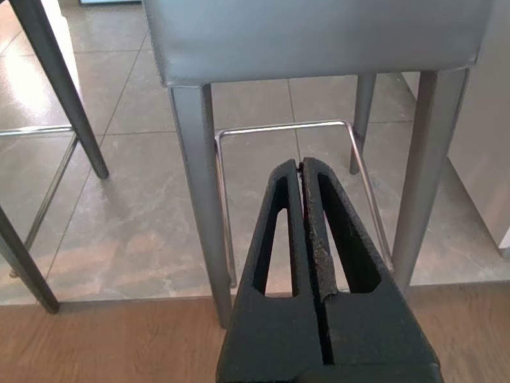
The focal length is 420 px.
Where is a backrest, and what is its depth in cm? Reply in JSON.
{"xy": [262, 13], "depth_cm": 43.4}
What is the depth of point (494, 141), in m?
0.831
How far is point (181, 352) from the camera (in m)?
0.801
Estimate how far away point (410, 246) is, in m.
0.722
